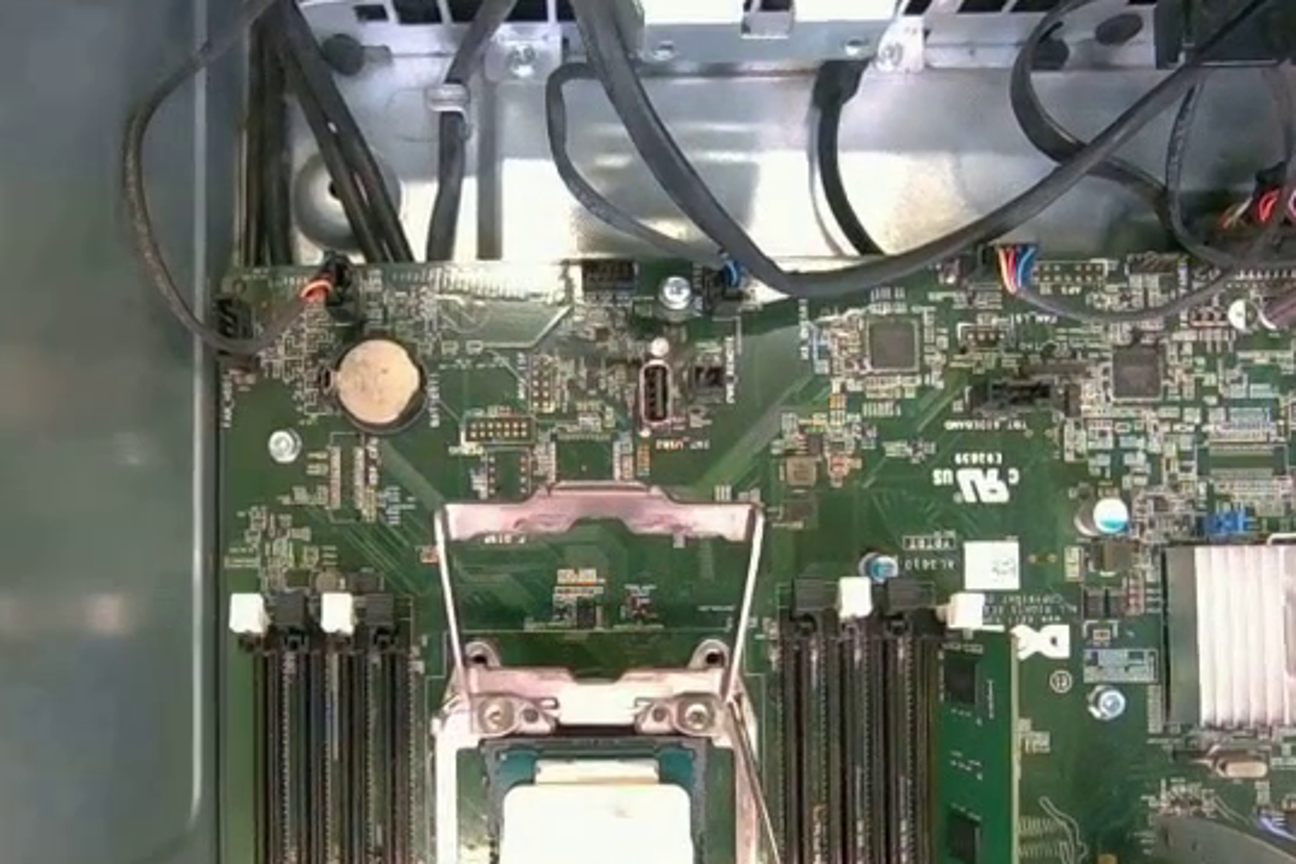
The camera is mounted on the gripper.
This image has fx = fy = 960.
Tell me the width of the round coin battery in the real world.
20mm.
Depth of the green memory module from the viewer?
202mm.
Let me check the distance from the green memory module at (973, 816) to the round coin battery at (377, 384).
163mm.
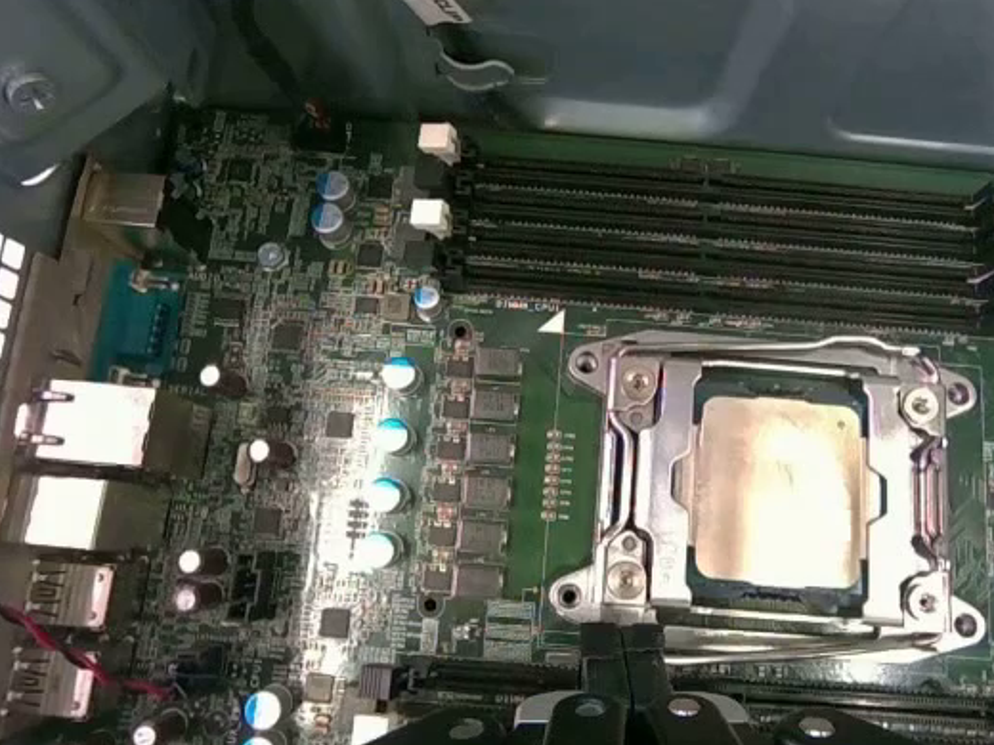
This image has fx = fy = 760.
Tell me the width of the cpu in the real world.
40mm.
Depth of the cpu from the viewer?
175mm.
